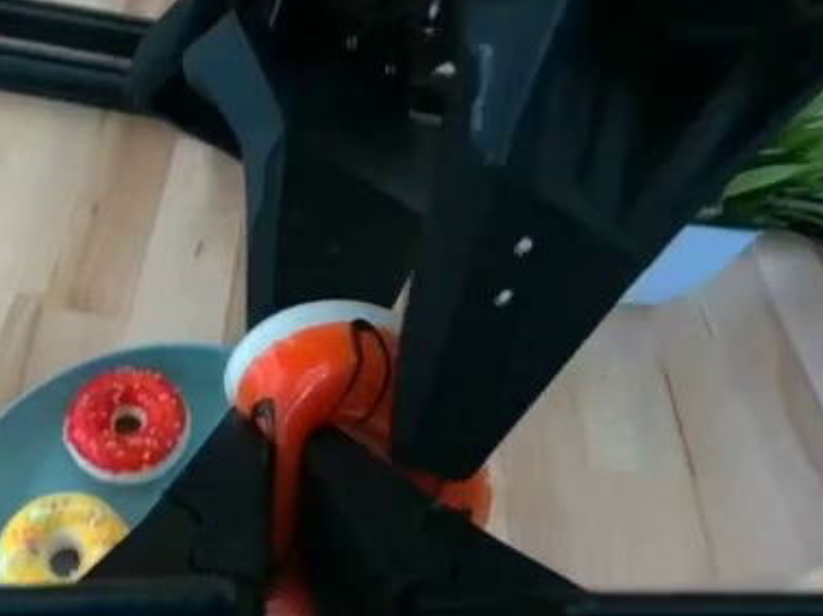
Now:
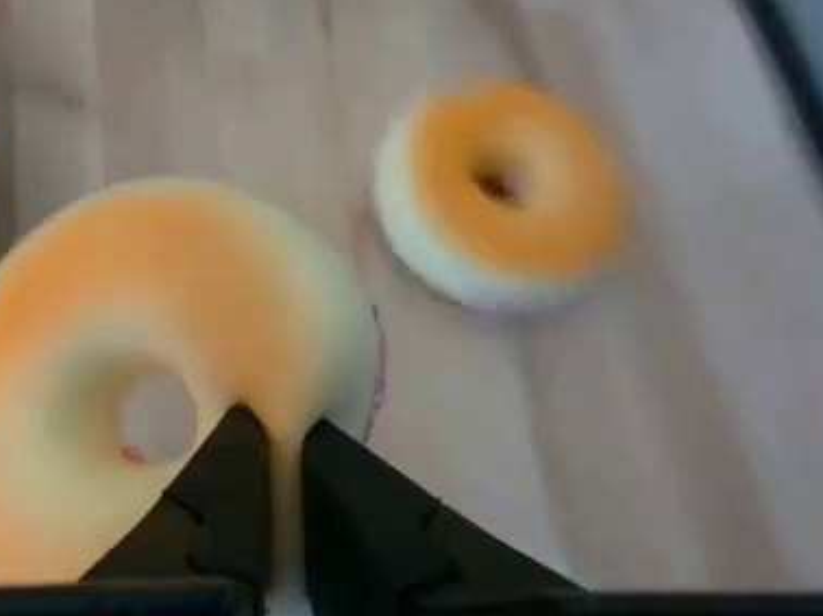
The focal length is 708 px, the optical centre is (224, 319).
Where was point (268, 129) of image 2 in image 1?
[633, 559]
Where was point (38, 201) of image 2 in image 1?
hidden
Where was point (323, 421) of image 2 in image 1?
on the gripper
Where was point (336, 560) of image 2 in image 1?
on the gripper
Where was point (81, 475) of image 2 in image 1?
out of view
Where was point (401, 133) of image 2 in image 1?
hidden
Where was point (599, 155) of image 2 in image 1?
out of view
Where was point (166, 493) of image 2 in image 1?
on the gripper
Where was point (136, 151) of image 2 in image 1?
hidden
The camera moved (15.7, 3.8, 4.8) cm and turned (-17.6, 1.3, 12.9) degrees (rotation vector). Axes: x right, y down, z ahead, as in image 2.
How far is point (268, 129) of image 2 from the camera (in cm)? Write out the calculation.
Match in image 1: (633, 559)
Lens distortion: small
With the camera's turn undone = (633, 559) rotated by (17.6, -1.3, -12.9) degrees = (616, 244)
Parallax in x = 616 - 268 = 348 px
Pixels from centre = 616 - 224 = 392 px
Depth = (focal length * move right - pixels from centre * move ahead) / parallax = (708 * 15.7 - 392 * 4.8) / 348 = (11115.6 - 1881.6) / 348 = 9234 / 348 = 26.5 cm
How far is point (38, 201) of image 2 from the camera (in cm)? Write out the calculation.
Match in image 1: hidden, so can't triangulate
Depth: about 24.8 cm
